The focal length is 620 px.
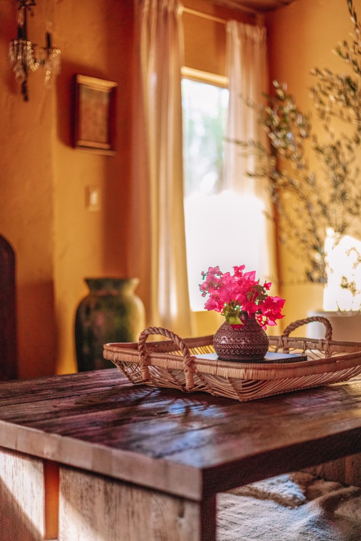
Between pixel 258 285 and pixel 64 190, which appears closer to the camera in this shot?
pixel 258 285

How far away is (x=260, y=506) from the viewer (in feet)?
7.04

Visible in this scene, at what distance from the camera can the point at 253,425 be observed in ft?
4.49

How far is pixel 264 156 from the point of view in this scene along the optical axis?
15.9 feet

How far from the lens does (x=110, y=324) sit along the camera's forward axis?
3.55 m

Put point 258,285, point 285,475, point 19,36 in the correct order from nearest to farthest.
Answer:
point 258,285, point 285,475, point 19,36

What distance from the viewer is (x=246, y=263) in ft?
16.0

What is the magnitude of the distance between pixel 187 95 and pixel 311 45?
3.44ft

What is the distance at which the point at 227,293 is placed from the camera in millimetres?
1838

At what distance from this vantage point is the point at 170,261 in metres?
4.14

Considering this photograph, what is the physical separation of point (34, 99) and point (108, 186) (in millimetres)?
770

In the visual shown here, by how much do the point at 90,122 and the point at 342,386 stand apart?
2.63m

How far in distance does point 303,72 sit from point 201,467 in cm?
430

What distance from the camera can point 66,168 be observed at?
389 centimetres

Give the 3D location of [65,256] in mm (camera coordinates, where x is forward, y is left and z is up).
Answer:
(3861, 713, 85)

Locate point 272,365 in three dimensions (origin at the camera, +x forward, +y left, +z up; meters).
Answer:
(1.60, -0.23, -0.24)

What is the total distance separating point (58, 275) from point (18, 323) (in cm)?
41

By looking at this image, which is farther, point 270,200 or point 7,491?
point 270,200

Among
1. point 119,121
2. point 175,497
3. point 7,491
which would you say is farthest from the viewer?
point 119,121

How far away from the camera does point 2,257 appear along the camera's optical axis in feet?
11.2

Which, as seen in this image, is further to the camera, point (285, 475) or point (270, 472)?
point (285, 475)

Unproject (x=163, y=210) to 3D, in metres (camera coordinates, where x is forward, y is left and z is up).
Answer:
(4.15, 0.11, 0.40)

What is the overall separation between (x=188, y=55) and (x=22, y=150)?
5.42 feet
